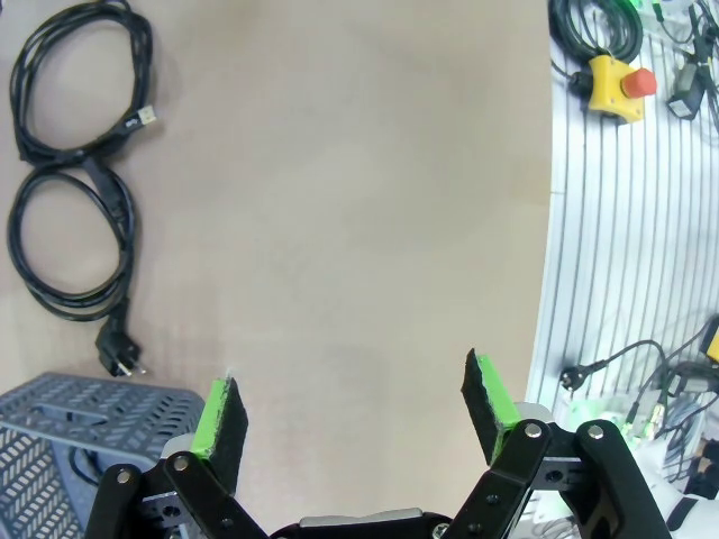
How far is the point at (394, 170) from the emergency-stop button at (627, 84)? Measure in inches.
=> approximately 14.0 in
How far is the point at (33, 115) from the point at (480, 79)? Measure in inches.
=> approximately 16.7 in
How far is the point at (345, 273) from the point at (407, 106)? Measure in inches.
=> approximately 5.8 in
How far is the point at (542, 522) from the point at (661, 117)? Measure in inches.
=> approximately 26.8 in
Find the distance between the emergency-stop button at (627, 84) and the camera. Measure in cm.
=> approximately 39.6 cm
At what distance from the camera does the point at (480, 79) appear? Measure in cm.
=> approximately 31.4 cm
